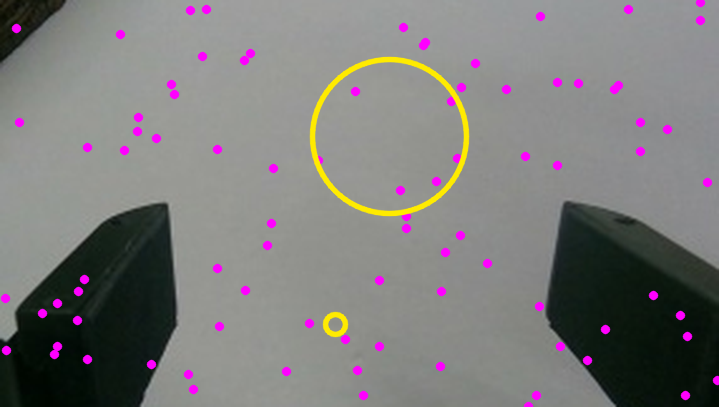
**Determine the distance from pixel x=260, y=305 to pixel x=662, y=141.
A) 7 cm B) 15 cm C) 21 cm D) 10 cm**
B

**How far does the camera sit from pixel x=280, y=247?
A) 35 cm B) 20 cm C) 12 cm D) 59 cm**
B

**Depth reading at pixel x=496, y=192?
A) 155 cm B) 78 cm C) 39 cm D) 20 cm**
D

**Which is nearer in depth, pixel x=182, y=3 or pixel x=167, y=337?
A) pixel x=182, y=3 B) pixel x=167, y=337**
B

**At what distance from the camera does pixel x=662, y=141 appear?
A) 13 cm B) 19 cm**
B

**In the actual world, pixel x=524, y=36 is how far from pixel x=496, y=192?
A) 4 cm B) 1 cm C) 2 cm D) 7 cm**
D

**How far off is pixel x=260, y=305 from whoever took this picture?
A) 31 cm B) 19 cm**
B

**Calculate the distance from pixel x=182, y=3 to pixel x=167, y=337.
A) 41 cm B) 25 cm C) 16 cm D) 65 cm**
B

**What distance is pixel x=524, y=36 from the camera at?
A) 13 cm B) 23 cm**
B

